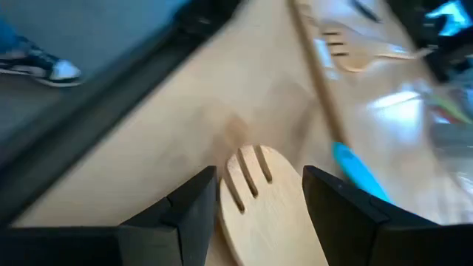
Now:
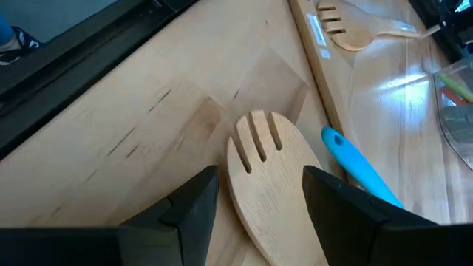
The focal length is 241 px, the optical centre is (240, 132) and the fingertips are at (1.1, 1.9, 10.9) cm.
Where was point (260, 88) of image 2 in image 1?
[275, 110]
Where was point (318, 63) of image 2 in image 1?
[326, 83]
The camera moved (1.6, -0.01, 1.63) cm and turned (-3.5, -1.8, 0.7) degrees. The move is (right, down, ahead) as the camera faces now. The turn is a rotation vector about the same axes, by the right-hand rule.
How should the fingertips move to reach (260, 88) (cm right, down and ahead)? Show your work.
In image 1: (275, 110)
Lens distortion: small
Without the rotation = (275, 110) rotated by (3.5, 1.8, -0.7) degrees = (283, 94)
Disparity in x = 283 - 260 = 23 px
Pixels from centre = 283 - 240 = 43 px
Depth = (focal length * move right - pixels from centre * move ahead) / disparity = (241 * 1.6 - 43 * 1.63) / 23 = (385.6 - 70.09) / 23 = 315.51 / 23 = 13.7 cm
Right of the camera = (x - centre x) * depth / focal length = (260 - 240) * 13.7 / 241 = 1.1 cm
Down from the camera = (y - centre y) * depth / focal length = (88 - 132) * 13.7 / 241 = -2.5 cm
From the fingertips = (right, down, depth) - fingertips = (1.1, -2.5, 13.7) - (1.1, 1.9, 10.9) = (0.0, -4.4, 2.8) cm
Between the fingers? no
